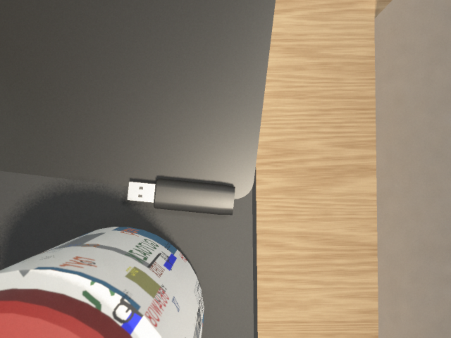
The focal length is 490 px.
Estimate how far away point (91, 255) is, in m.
0.15
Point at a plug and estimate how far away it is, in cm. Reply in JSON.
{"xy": [184, 196], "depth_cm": 21.2}
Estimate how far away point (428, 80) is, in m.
0.80
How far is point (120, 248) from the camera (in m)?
0.17
